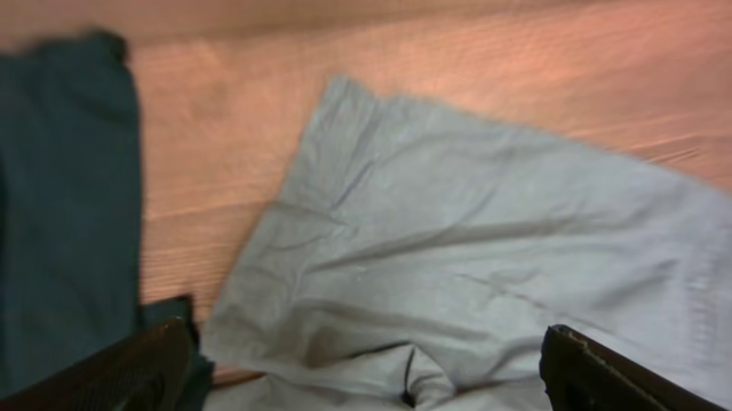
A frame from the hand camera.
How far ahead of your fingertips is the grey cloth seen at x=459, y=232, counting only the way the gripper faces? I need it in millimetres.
About 234 millimetres
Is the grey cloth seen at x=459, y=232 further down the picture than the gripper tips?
No
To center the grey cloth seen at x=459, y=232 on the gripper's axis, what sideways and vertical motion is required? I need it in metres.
0.087 metres to the right; 0.104 metres down
